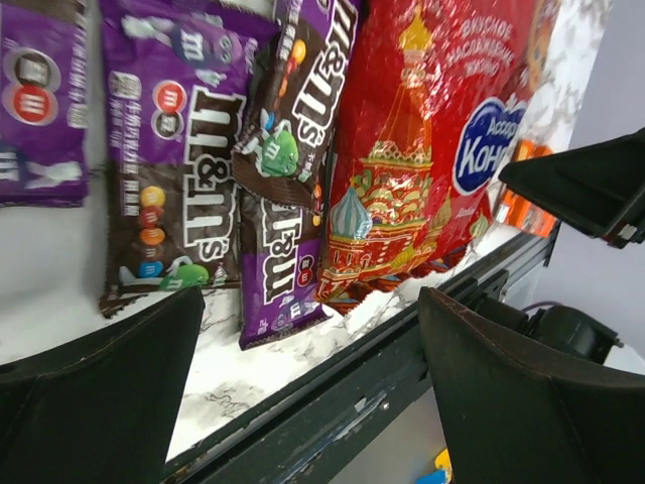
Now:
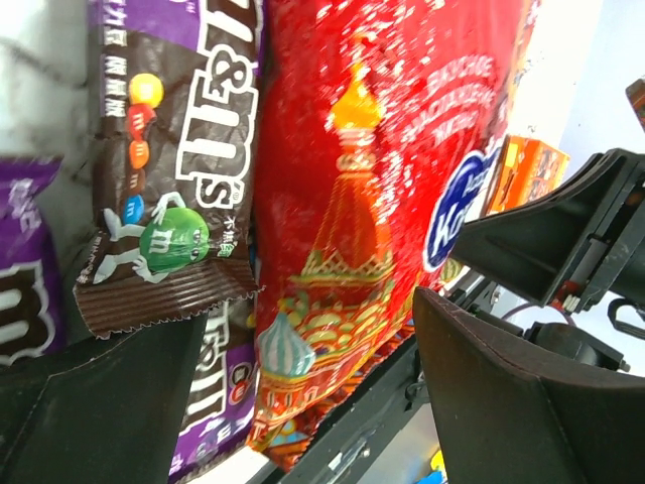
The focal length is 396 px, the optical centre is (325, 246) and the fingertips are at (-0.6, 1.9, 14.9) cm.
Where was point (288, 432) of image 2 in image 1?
[344, 298]
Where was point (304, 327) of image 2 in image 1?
[367, 197]
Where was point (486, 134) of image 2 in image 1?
[506, 88]
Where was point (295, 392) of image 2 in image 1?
[354, 253]
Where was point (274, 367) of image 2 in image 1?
[341, 230]
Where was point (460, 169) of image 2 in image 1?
[483, 106]
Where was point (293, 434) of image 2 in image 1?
[347, 299]
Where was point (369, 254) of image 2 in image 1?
[416, 145]
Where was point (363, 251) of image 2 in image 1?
[412, 142]
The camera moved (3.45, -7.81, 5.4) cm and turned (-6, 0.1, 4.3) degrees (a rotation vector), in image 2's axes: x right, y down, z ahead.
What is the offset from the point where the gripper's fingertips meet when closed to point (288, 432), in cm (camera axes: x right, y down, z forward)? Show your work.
Match in image 1: (344, 298)
Lens distortion: small
Without the rotation = (344, 298) rotated by (6, -0.1, -4.3) degrees = (345, 255)
Shift in y = 255 - 432 = -177 px
Pixels from centre = 255 - 246 = 9 px
Depth = (focal length × move down - pixels from centre × move ahead) / shift = (396 × (-7.81) - 9 × 5.4) / (-177) = (-3092.76 - 48.6) / (-177) = -3141.36 / (-177) = 17.7 cm
Right of the camera = (x - centre x) × depth / focal length = (288 - 325) × 17.7 / 396 = -1.7 cm
Down from the camera = (y - centre y) × depth / focal length = (432 - 246) × 17.7 / 396 = 8.3 cm
Offset = (right, down, depth) - fingertips = (-1.7, 8.3, 17.7) - (-0.6, 1.9, 14.9) = (-1.1, 6.4, 2.8) cm
Between the fingers? no
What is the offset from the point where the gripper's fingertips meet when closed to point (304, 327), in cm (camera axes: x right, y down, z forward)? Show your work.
Match in image 1: (367, 197)
Lens distortion: small
Without the rotation = (367, 197) rotated by (6, -0.1, -4.3) degrees = (362, 151)
Shift in y = 151 - 327 = -176 px
Pixels from centre = 151 - 246 = -95 px
Depth = (focal length × move down - pixels from centre × move ahead) / shift = (396 × (-7.81) - (-95) × 5.4) / (-176) = (-3092.76 - (-513)) / (-176) = -2579.76 / (-176) = 14.7 cm
Right of the camera = (x - centre x) × depth / focal length = (304 - 325) × 14.7 / 396 = -0.8 cm
Down from the camera = (y - centre y) × depth / focal length = (327 - 246) × 14.7 / 396 = 3.0 cm
Offset = (right, down, depth) - fingertips = (-0.8, 3.0, 14.7) - (-0.6, 1.9, 14.9) = (-0.2, 1.1, -0.2) cm
Between the fingers? yes
